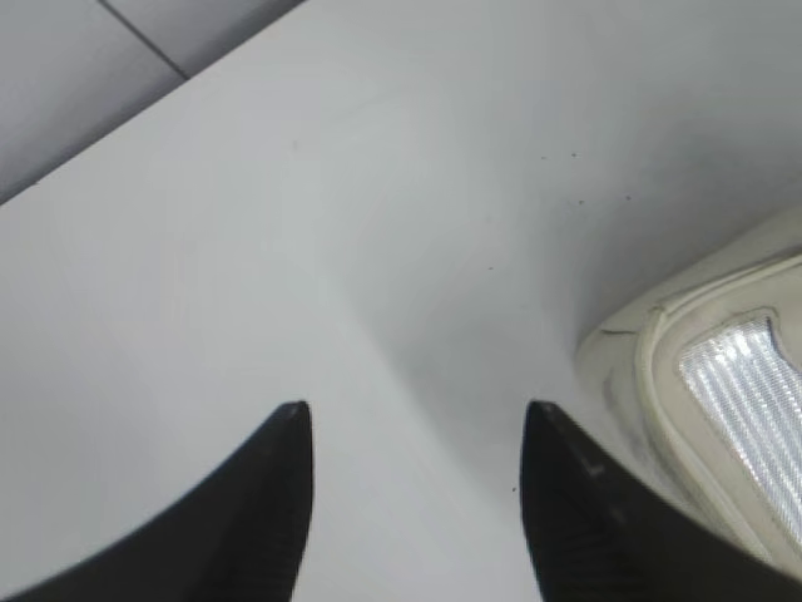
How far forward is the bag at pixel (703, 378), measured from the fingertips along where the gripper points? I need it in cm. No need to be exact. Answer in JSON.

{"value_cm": 11}

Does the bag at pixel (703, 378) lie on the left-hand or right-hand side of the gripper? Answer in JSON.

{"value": "right"}

